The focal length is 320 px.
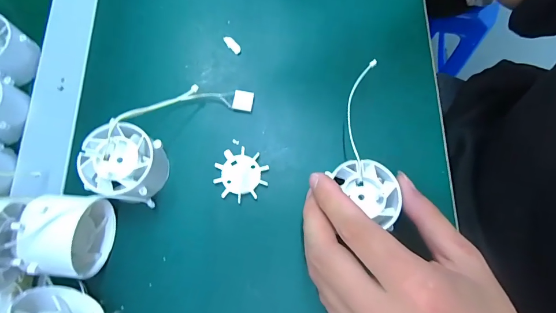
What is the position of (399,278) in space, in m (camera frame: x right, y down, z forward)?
(0.062, 0.062, 0.164)

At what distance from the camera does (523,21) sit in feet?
0.912

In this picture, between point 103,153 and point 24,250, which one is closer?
point 24,250

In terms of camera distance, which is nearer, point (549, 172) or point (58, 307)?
point (58, 307)

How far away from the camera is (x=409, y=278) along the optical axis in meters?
0.162

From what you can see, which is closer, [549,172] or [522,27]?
[549,172]

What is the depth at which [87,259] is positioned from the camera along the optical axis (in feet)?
0.714

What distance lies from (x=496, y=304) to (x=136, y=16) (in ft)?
1.118

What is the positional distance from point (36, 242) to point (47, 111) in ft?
0.391

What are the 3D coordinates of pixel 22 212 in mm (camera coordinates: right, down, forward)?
(-152, 34, 193)

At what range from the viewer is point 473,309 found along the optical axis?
0.169 metres

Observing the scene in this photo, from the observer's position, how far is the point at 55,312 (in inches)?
7.65

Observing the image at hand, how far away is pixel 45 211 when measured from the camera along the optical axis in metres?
0.192

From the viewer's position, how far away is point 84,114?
0.266m

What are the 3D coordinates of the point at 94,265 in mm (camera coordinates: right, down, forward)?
(-124, 74, 217)

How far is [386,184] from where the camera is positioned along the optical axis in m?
0.219

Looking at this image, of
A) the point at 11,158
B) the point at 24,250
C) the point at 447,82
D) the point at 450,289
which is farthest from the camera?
the point at 447,82

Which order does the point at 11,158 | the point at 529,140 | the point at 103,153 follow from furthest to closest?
the point at 529,140
the point at 11,158
the point at 103,153

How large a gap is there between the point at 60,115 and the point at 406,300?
0.922 ft

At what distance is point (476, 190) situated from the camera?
1.117ft

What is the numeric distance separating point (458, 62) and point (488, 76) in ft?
1.284
